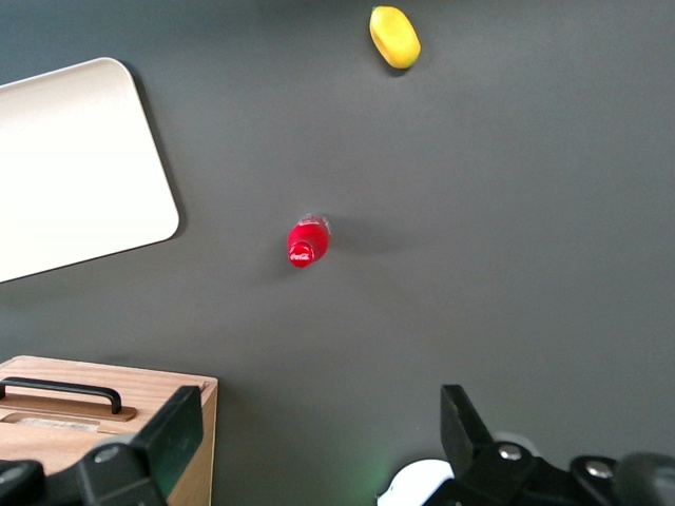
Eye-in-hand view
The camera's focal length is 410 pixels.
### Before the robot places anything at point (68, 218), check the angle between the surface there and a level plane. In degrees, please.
0 deg

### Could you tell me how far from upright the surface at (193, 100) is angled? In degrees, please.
90 deg

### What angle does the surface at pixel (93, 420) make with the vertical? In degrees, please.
1 deg

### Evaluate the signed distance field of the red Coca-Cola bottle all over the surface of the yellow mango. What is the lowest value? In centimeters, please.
22.2 centimetres

